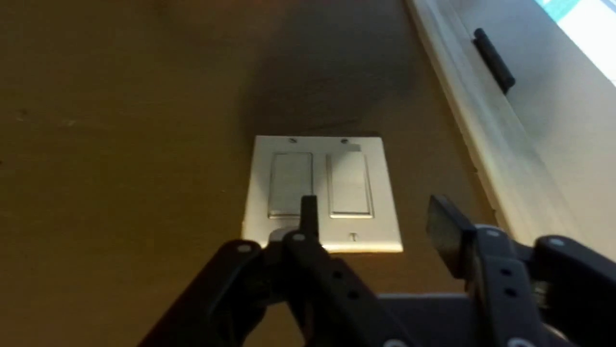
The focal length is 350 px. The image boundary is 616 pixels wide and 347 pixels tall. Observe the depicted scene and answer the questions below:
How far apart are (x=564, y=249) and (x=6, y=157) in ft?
1.274

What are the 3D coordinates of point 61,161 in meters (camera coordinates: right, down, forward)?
(-0.210, -0.011, 0.298)

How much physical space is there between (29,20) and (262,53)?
0.959 feet

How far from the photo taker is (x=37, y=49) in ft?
1.299

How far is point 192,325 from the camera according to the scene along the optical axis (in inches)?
3.33

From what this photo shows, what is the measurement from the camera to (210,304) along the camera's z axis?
0.091 meters

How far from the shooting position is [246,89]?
0.364 meters

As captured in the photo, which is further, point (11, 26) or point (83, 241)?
point (11, 26)

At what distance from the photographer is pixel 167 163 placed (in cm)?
29.9

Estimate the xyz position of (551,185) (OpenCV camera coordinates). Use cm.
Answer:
(20.0, 0.8, 29.2)

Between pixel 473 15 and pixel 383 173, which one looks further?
pixel 473 15

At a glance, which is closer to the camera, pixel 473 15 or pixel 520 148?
pixel 520 148

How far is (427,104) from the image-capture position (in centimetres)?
35.7

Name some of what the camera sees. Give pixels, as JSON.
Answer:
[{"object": "plate", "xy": [322, 236]}]

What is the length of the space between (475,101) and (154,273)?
320 mm

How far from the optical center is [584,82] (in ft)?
1.259

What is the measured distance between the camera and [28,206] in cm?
27.0

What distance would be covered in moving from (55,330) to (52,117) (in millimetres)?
207
